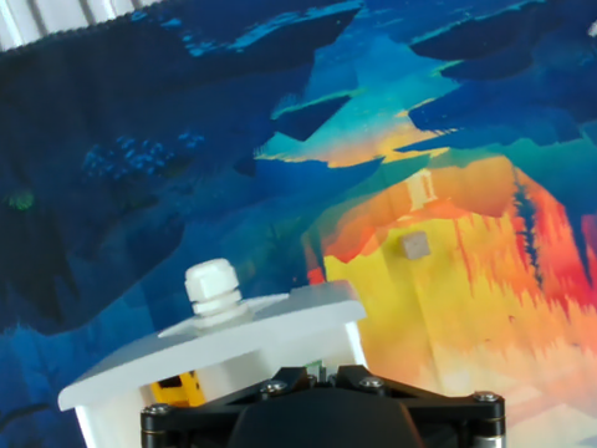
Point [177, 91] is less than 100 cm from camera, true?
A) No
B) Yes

B

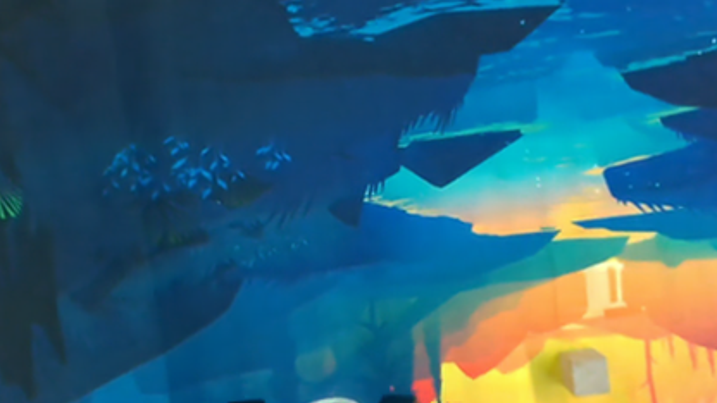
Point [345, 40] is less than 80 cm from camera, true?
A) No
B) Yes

B

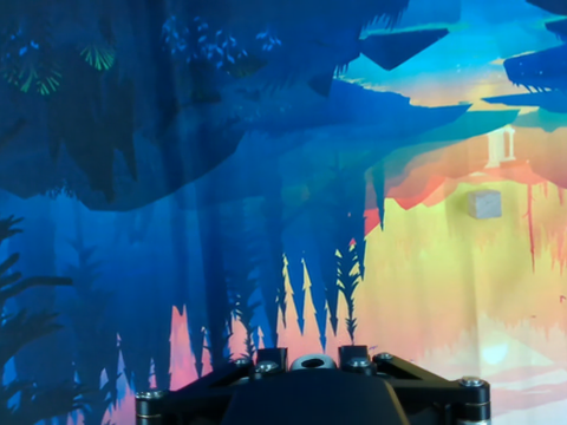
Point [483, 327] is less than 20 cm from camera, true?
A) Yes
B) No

B

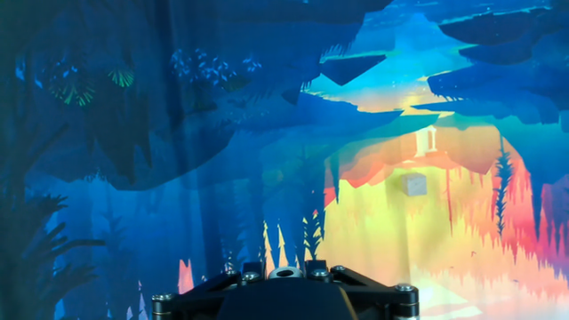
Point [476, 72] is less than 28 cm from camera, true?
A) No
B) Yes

A

